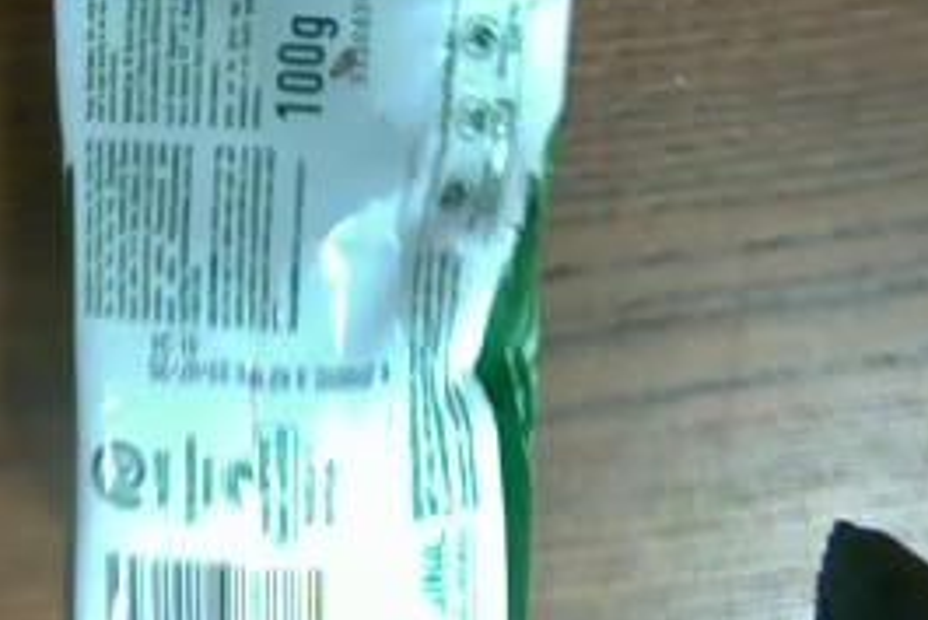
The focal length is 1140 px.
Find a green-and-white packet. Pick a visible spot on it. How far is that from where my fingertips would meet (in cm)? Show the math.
Where the fingertips would meet: pixel (316, 606), depth ~ 9.5 cm
Green-and-white packet: pixel (309, 92), depth ~ 11.8 cm
Forward = object depth - fingertip depth = 11.8 - 9.5 = 2.3 cm
Right of the fingertips ~ -0.1 cm
Down from the fingertips ~ -4.5 cm
Distance = sqrt(forward**2 + right**2 + down**2) = sqrt(2.3**2 + (-0.1)**2 + (-4.5)**2) = 5.1 cm
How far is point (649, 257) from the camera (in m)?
0.153
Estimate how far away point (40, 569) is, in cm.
16.3
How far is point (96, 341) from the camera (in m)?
0.125
